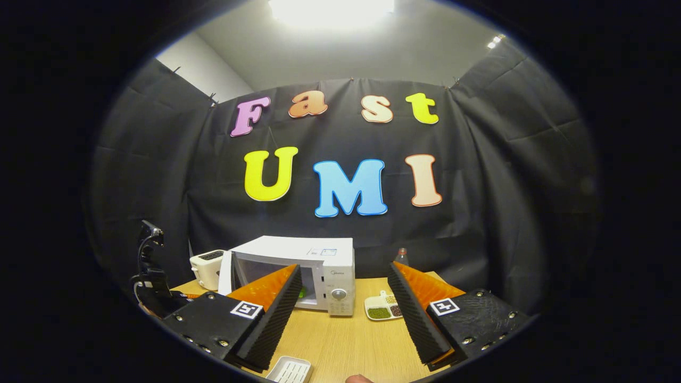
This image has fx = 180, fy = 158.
Operator: What depth would a depth sensor at the camera report for the microwave at pixel (298, 250), in centimeters? Say it as you would aloud.
Robot: Fifty-three centimetres
Operator: Say the depth of point (278, 186). I need it in centimeters. Say it as you would aloud.
Robot: Eighty-four centimetres
Operator: checking depth order, point (397, 173) or point (306, 265) nearer the camera?
Robot: Point (306, 265)
Operator: What's the depth to point (455, 189), in centimeters? Say it as you would aloud.
Robot: Seventy-eight centimetres
Operator: How far away does point (253, 236) sit from the point where this was shot, in centimeters? Say it as you would aloud.
Robot: Eighty-one centimetres
Operator: Let me know the depth of point (415, 128). I need it in centimeters. Say it as you would aloud.
Robot: Eighty-five centimetres
Operator: What's the z-distance of point (436, 271) from the camera, in centimeters? Say it as you would aloud.
Robot: Seventy-four centimetres
